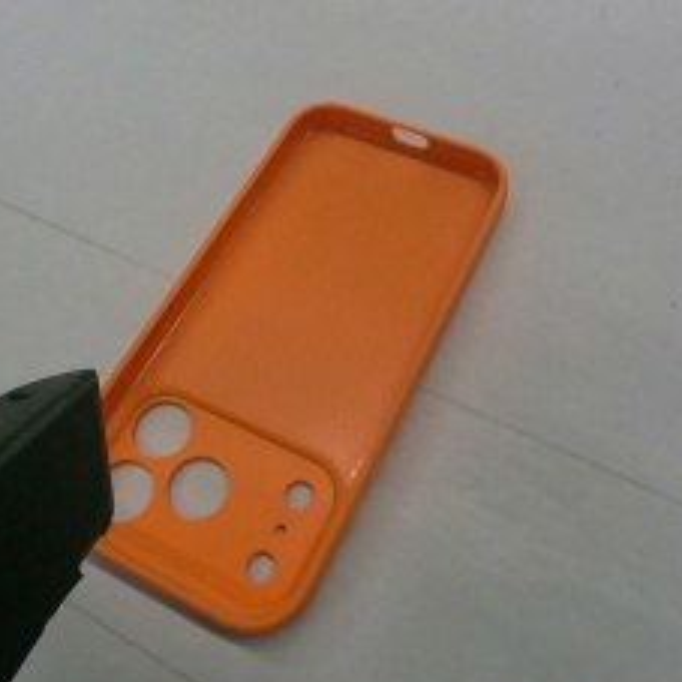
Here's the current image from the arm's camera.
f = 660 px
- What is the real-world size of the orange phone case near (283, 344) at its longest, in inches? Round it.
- About 6 inches.
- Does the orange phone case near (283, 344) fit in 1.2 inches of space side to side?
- No
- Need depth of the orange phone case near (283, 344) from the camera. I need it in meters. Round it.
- The depth is 0.19 meters.
